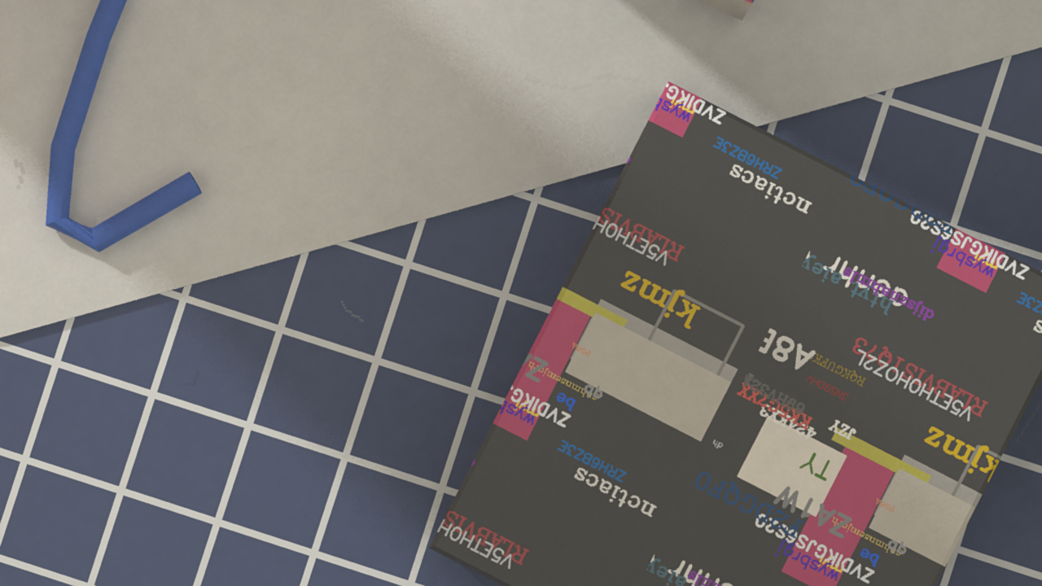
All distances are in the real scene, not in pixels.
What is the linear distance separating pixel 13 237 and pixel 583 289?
0.105 metres

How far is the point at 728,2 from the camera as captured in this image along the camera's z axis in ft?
2.155

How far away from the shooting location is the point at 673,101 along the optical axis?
25.49 inches

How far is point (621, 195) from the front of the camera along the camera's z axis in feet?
2.123

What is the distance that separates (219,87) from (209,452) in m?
0.065

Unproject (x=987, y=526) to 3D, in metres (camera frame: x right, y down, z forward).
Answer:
(0.082, 0.041, 0.675)

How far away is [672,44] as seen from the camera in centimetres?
67.5

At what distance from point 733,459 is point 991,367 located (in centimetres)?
4.6

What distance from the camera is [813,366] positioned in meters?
0.647

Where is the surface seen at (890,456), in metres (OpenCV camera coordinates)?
(0.063, 0.028, 0.646)

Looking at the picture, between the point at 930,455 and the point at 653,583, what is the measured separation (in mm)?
52

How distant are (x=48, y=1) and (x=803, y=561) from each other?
6.54 inches

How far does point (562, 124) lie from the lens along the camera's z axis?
2.215ft

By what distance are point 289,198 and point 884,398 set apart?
0.112m

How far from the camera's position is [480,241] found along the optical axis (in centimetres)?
67.6

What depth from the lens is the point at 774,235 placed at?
64.7cm

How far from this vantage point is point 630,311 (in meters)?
0.647

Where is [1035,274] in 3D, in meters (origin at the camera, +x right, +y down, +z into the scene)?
(0.087, -0.003, 0.647)
